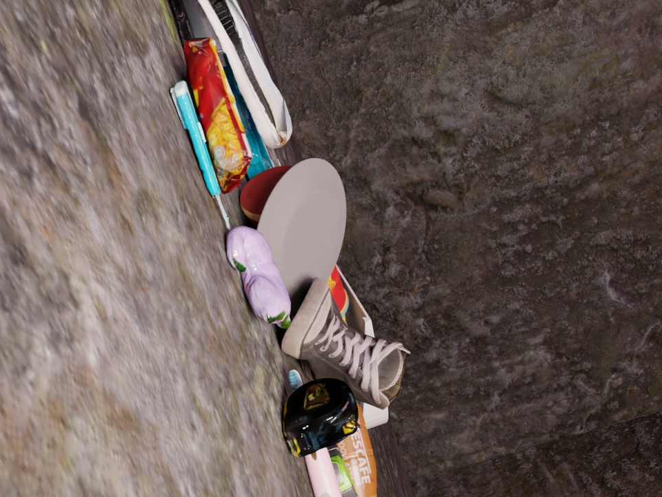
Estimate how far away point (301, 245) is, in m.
0.748
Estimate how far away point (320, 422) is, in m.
0.569
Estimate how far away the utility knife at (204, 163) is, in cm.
56.9
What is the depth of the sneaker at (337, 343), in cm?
72.9
